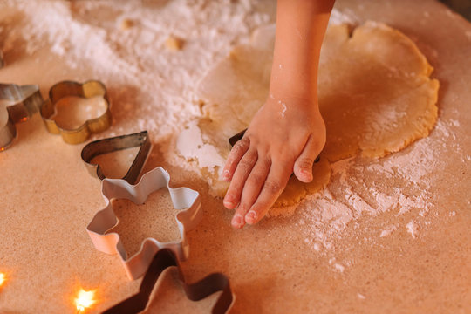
- Let me know the depth of the metal cookie cutter located at (139, 198).
a) 139.1 centimetres
b) 51.7 centimetres
c) 228.0 centimetres
d) 84.8 centimetres
- b) 51.7 centimetres
- The rolled dough located at (348, 97) vs pixel (359, 255), which is nearer the lens?
a) the rolled dough located at (348, 97)
b) pixel (359, 255)
- b) pixel (359, 255)
- Could you estimate how far pixel (48, 133) is from the camera?
a) 171.1 centimetres
b) 58.6 centimetres
c) 100.2 centimetres
- b) 58.6 centimetres
- I'd like the distance from the camera to pixel (429, 201).
a) 51.3 centimetres
b) 25.3 centimetres
- a) 51.3 centimetres
- I need to know: is pixel (465, 157) over 100 centimetres from the camera?
a) No
b) Yes
- a) No
